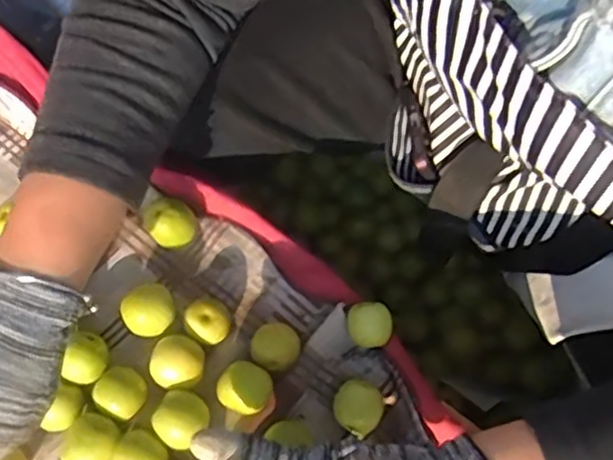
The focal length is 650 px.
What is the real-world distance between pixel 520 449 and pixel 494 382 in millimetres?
269

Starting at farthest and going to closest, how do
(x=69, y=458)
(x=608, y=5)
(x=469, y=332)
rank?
1. (x=469, y=332)
2. (x=69, y=458)
3. (x=608, y=5)

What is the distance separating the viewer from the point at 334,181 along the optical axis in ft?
2.248

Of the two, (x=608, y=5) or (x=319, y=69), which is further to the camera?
(x=319, y=69)

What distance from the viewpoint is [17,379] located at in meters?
0.288

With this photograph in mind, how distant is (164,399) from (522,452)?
0.207m

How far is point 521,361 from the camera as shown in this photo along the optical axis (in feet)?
1.960

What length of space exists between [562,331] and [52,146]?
35.4 cm

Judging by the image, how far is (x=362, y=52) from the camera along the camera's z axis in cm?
47.8

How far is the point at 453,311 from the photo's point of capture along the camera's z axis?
2.066ft

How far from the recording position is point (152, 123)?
34.1 centimetres

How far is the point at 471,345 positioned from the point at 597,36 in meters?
0.435

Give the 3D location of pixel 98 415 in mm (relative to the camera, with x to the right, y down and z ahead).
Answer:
(-128, 114, 397)

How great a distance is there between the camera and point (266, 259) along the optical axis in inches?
18.18

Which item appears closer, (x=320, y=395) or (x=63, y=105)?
(x=63, y=105)

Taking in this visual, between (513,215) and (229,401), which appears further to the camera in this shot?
(513,215)

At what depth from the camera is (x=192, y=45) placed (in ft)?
1.140

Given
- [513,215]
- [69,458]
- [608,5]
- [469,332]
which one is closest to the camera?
[608,5]

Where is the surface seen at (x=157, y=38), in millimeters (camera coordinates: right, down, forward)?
(-76, -98, 331)

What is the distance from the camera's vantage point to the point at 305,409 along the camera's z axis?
0.431 meters

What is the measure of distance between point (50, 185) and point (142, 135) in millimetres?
55

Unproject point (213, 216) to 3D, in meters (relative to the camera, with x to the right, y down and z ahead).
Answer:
(-0.068, -0.010, 0.473)

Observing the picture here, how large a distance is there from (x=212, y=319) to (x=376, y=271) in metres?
0.257
